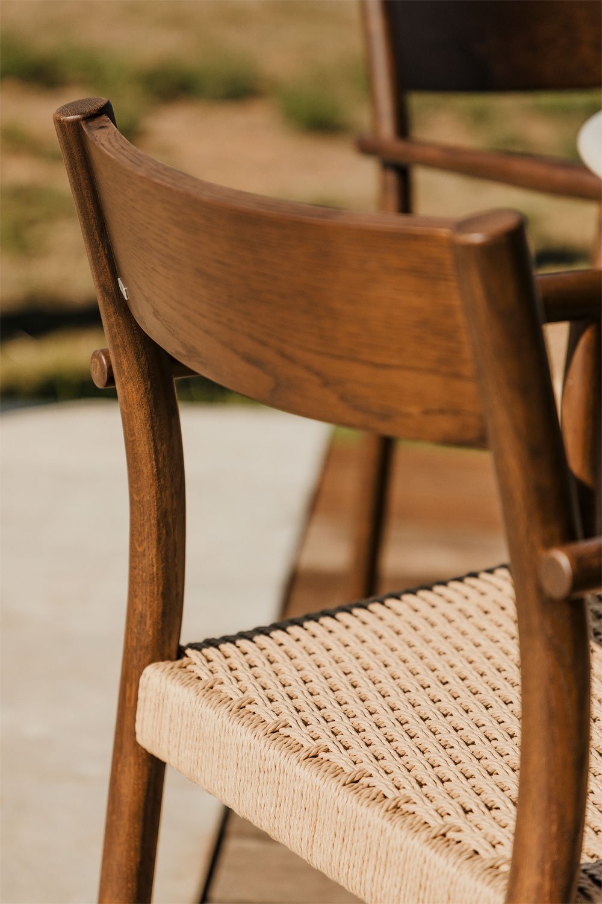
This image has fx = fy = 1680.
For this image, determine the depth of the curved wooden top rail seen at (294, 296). 146 cm
